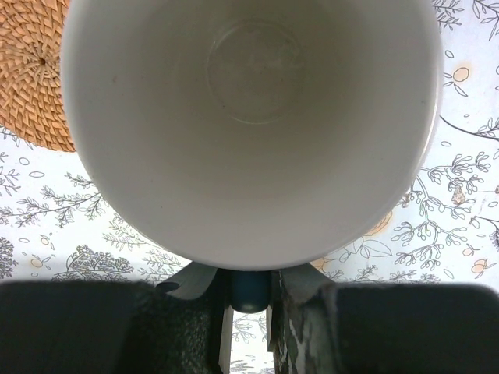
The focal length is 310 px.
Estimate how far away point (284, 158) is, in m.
0.114
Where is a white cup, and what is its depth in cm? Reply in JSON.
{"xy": [252, 132], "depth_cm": 14.2}
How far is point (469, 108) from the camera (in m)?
0.183
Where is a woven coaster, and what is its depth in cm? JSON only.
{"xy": [32, 112], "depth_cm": 18.7}
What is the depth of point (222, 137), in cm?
13.0
